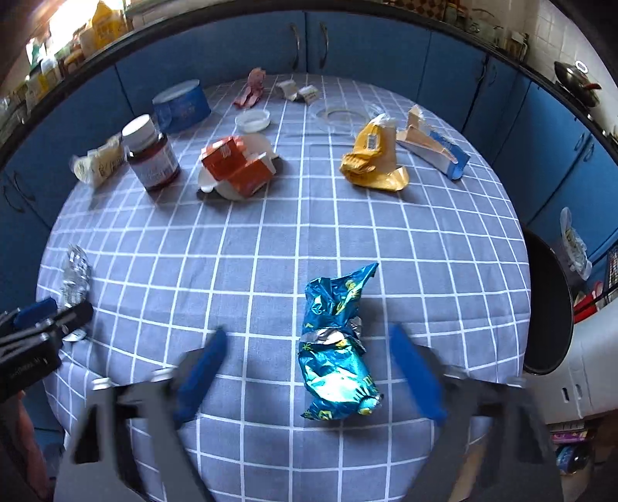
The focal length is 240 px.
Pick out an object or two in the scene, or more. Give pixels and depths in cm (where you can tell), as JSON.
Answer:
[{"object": "blue-white carton", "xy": [434, 145], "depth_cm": 18.7}, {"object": "black bin", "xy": [548, 305]}, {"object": "orange carton", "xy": [236, 163], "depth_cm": 17.1}, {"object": "blister pack", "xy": [75, 274]}, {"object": "yellow pouch", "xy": [372, 158], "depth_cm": 18.4}, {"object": "crumpled teal foil wrapper", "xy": [336, 348], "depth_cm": 10.1}]

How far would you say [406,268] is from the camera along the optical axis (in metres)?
0.150

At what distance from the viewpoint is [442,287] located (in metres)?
0.142

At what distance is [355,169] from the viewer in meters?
0.175

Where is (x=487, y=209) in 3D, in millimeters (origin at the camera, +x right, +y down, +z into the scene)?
(173, -51, 177)

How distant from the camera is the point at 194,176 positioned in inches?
7.84

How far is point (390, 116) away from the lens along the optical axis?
0.255 m

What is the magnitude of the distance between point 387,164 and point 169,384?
212 mm

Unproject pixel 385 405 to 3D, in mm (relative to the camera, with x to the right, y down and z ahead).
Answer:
(42, 79, 109)

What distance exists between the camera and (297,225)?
0.548ft

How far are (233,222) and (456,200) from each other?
0.193 m

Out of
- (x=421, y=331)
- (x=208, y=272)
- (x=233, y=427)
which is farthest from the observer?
(x=208, y=272)

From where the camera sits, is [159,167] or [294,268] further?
[159,167]

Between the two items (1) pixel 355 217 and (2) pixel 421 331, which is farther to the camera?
(1) pixel 355 217

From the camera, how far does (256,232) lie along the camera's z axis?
0.165 m

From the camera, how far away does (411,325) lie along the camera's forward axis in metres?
0.131

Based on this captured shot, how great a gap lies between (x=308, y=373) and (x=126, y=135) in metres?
0.226

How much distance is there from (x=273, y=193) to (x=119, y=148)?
242 mm
